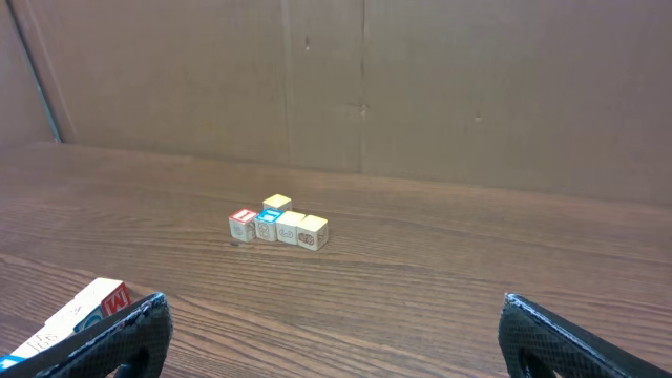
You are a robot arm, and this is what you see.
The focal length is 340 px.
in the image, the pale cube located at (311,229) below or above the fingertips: above
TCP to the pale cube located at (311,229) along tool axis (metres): 0.289
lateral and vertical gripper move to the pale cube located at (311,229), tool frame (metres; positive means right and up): [-0.029, -0.150]
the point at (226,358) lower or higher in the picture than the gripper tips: lower
